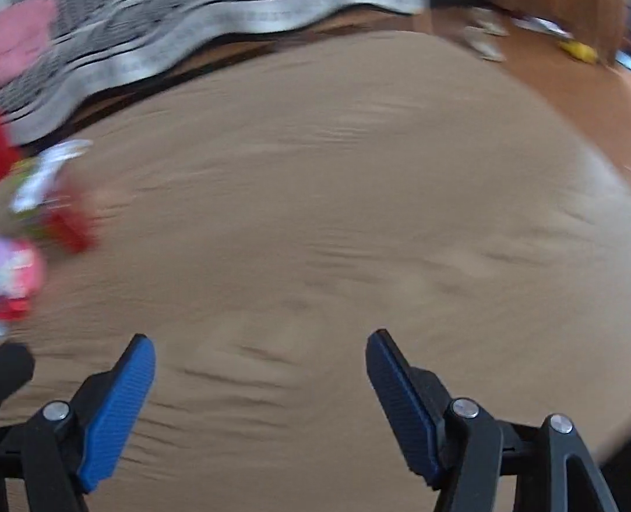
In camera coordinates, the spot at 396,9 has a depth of eighty-six centimetres.
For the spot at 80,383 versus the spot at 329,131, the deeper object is the spot at 329,131.
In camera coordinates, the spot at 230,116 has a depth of thirty-six centimetres.
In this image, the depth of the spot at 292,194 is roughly twenty-eight centimetres.
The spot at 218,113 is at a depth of thirty-seven centimetres.
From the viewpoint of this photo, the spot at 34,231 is thirty centimetres away.
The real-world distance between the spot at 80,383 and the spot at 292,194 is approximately twenty-two centimetres.
